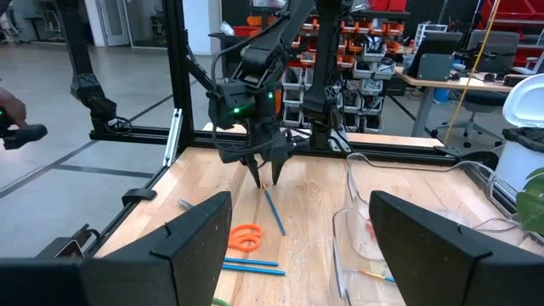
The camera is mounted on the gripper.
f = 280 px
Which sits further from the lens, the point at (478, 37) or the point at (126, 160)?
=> point at (478, 37)
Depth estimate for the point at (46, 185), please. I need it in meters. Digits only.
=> 1.98
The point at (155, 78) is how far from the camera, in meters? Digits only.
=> 4.39
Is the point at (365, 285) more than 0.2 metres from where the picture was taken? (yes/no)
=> Yes
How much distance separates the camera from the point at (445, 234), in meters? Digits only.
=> 0.07
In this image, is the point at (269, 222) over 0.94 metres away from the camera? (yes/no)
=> No
